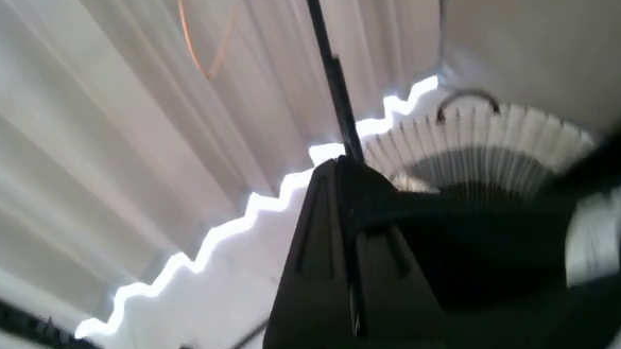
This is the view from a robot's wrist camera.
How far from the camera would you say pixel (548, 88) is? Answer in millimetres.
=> Approx. 1328 millimetres
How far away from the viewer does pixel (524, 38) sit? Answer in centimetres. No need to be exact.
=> Approx. 130 centimetres
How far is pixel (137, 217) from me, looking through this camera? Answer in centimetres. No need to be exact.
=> Approx. 125 centimetres
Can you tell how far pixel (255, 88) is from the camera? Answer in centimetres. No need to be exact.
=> Approx. 124 centimetres
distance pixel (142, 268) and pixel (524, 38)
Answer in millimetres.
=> Approx. 1720 millimetres
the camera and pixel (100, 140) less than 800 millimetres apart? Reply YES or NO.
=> NO
